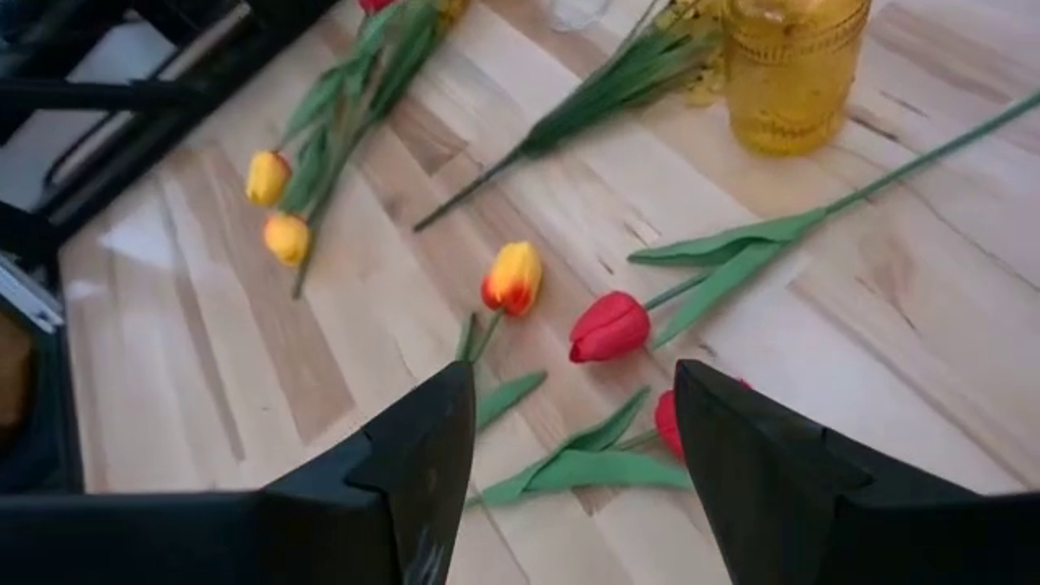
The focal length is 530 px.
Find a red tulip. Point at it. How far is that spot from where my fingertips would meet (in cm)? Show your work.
Where the fingertips would meet: at (579, 384), depth ≈ 10.9 cm
Red tulip: at (613, 327), depth ≈ 26.7 cm
Forward = object depth − fingertip depth = 26.7 − 10.9 = 15.8 cm
Right of the fingertips ≈ 3.2 cm
Down from the fingertips ≈ -0.2 cm
Straight-line distance = √(forward² + right² + down²) = √(15.8² + 3.2² + (-0.2)²) = 16.1 cm
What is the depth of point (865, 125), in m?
0.293
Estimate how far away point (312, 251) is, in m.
0.420
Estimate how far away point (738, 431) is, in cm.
7.9
